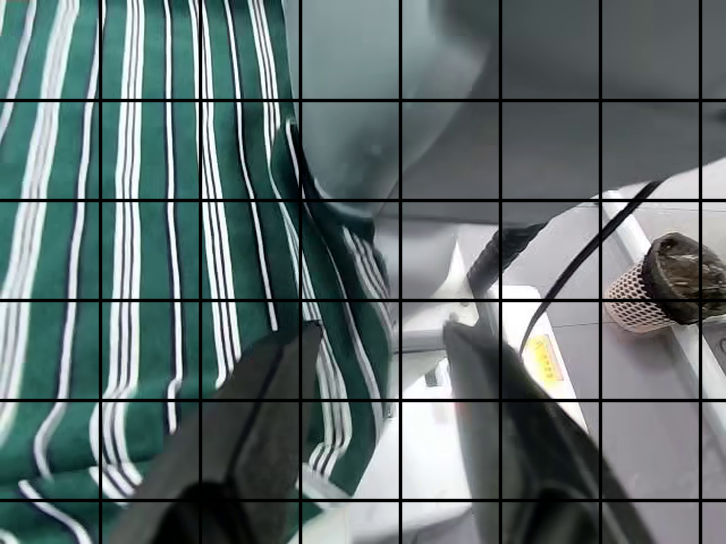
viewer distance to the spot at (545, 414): 2.5 inches
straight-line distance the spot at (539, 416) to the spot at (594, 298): 35.8 inches
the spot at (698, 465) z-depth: 27.4 inches
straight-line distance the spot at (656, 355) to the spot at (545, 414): 38.2 inches
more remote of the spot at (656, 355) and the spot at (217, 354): the spot at (656, 355)
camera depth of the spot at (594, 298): 32.3 inches
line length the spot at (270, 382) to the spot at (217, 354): 2.6 inches
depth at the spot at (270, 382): 2.7 inches
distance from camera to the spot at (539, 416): 2.5 inches
